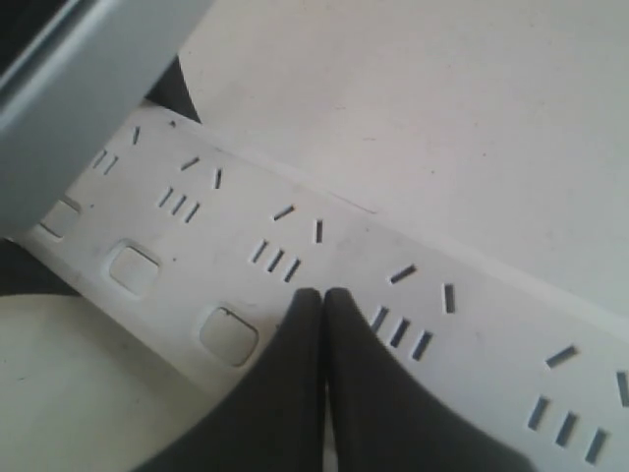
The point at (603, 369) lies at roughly 10.7cm from the camera.
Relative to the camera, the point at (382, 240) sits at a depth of 12.8cm.
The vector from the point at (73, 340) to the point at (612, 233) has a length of 17.4cm.
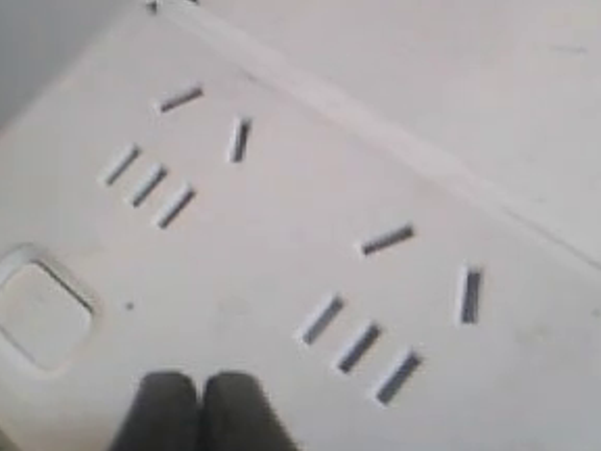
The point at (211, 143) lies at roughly 14.3cm from the camera.
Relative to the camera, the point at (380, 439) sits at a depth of 12.4cm.
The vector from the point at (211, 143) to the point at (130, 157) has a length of 1.2cm.
